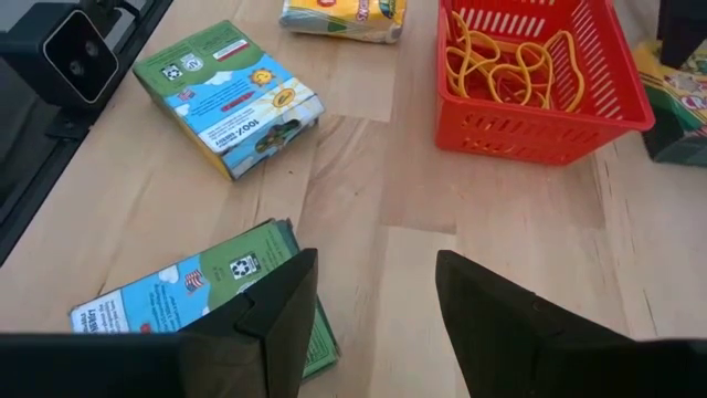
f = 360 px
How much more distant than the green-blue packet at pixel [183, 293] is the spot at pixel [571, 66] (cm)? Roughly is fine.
9
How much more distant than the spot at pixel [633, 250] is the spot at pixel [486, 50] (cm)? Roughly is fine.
6
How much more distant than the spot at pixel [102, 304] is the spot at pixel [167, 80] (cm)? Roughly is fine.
7
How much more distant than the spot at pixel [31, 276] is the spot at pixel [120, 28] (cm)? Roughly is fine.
9
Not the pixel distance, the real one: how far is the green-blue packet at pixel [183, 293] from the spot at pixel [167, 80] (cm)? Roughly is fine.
14
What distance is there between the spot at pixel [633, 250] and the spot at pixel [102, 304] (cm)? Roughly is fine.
28
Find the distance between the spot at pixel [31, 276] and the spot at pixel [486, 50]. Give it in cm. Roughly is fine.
32
